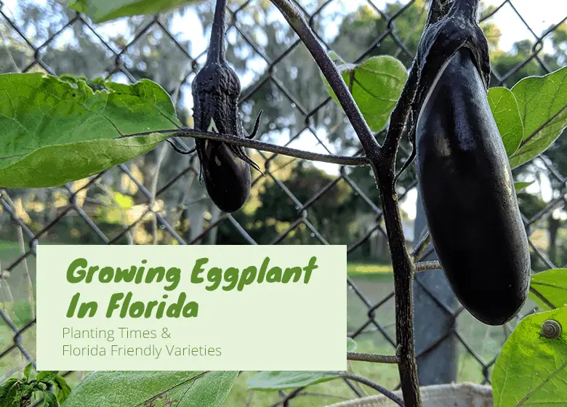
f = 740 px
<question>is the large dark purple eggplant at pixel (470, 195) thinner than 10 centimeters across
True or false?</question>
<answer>true</answer>
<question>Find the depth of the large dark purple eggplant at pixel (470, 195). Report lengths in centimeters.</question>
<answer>That's 36.4 centimeters.</answer>
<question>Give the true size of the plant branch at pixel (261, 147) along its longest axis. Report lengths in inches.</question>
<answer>6.1 inches, roughly.</answer>
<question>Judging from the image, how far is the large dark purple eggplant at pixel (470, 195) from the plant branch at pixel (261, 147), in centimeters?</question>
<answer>About 15.0 centimeters apart.</answer>
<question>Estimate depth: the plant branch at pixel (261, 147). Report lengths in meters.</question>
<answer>That's 0.465 meters.</answer>
